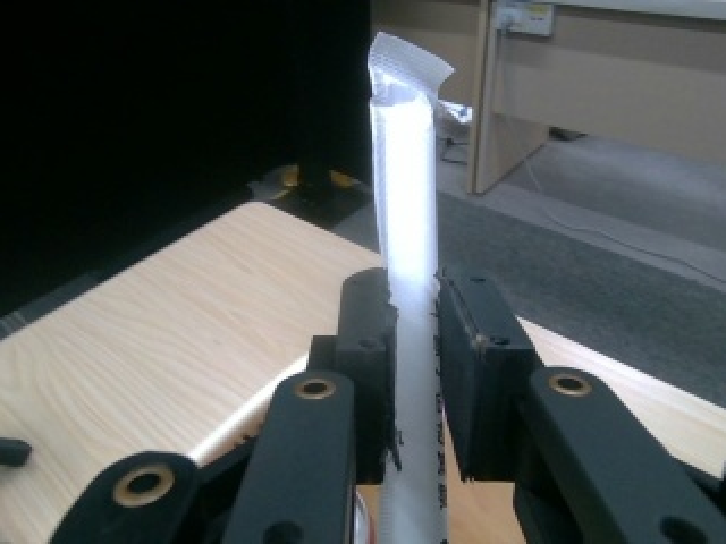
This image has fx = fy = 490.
Prompt: depth from camera for the spot at <94, 377>
Response: 464 millimeters

Prompt: Let me know how far beyond the spot at <702, 413> the spot at <615, 264> sits along the viewing direction.
Response: 1165 millimeters

Prompt: Tell me the distance from the viewpoint to the straw seen at <407, 205>.
Response: 106 millimeters

